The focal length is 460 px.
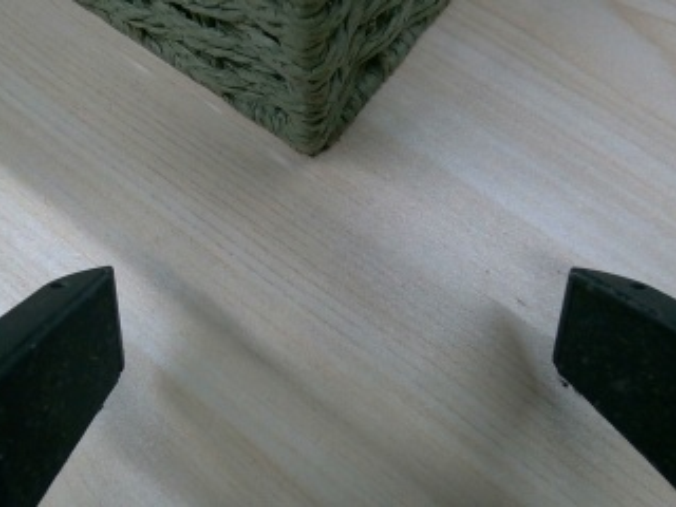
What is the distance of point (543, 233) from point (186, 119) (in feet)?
0.330

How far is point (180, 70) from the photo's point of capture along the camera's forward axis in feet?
0.421

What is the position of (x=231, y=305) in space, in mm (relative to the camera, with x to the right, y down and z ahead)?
(-27, 13, 114)

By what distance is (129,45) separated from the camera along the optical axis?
0.132 metres

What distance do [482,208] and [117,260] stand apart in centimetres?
9.6

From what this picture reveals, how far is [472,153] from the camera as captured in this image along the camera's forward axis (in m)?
0.126

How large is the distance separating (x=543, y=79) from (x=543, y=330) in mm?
70

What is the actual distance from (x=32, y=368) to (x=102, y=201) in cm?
7.2

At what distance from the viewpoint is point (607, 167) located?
0.415 feet

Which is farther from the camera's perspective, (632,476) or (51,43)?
(51,43)

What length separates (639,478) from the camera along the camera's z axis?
108 millimetres

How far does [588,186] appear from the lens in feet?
0.410

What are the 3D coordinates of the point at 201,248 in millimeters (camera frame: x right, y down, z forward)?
(-36, -1, 117)

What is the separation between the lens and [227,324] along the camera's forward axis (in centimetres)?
11.2

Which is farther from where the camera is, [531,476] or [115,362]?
[531,476]

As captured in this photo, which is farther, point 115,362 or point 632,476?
point 632,476

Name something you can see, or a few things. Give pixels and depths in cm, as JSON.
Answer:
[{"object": "woven basket", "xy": [305, 72], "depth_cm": 8.8}, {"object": "table", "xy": [199, 275], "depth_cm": 11.5}]

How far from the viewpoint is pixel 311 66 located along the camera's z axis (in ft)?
0.285
